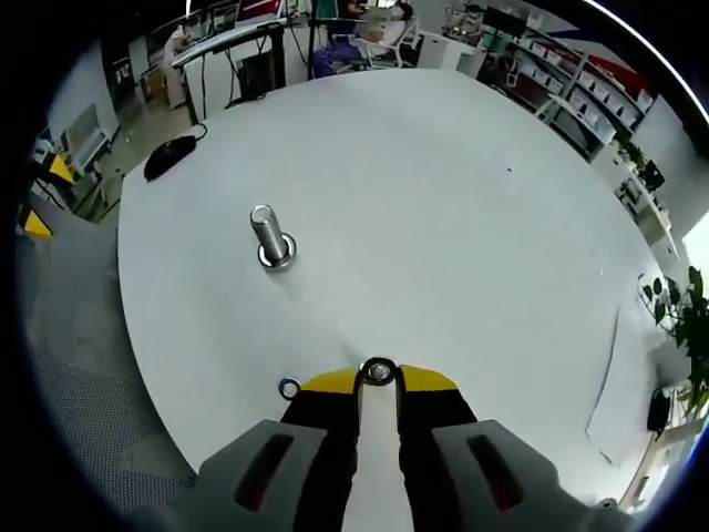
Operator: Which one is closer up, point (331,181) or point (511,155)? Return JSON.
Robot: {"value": "point (331,181)"}
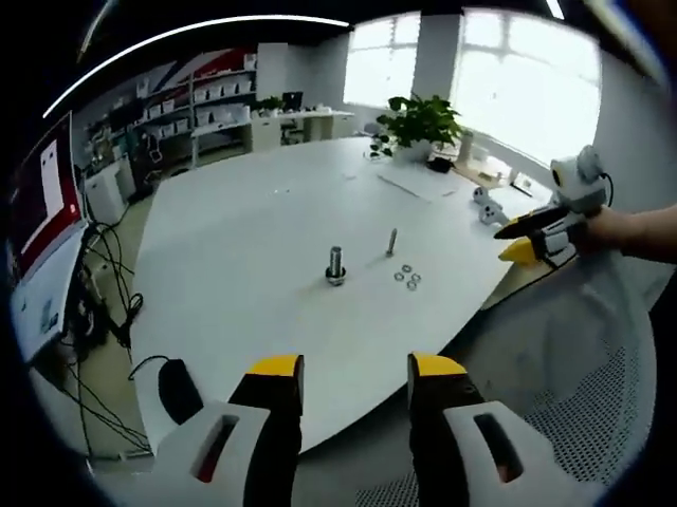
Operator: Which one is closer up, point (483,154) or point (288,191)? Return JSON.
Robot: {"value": "point (288,191)"}
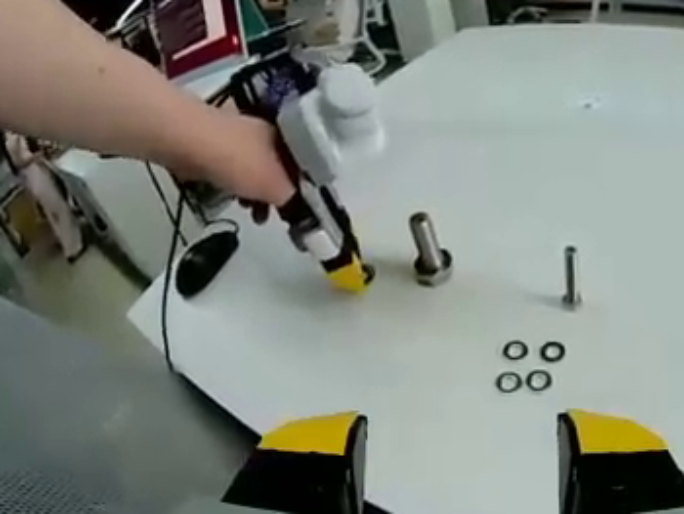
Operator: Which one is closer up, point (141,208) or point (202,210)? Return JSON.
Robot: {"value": "point (141,208)"}
